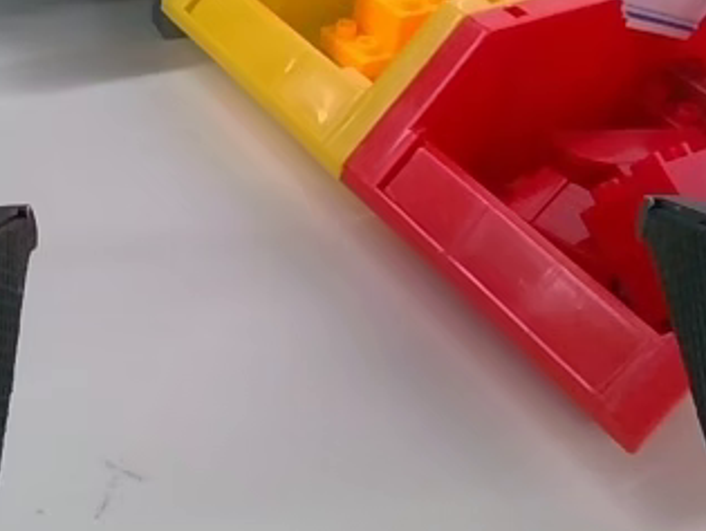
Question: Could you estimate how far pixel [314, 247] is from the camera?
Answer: 286 millimetres

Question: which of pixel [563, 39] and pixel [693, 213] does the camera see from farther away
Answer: pixel [563, 39]

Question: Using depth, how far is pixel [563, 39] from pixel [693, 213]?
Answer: 207 millimetres

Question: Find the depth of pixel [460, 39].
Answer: 264 millimetres

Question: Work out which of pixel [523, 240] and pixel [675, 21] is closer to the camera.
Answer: pixel [523, 240]

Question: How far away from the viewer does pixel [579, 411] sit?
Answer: 261 millimetres

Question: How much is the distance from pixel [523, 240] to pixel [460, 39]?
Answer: 64 millimetres

